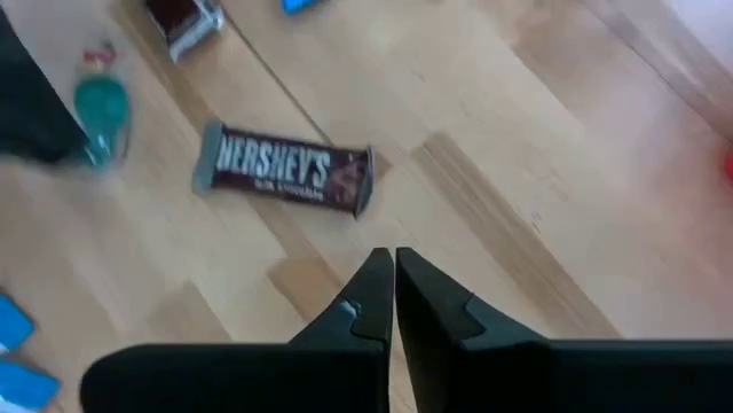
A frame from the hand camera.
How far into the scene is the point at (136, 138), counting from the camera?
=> around 17.8 centimeters
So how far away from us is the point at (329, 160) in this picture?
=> around 15.8 centimeters
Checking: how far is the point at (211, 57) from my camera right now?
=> around 17.6 centimeters
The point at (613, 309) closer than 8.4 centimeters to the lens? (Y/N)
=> N
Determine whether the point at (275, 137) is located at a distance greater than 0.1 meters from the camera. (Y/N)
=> Y
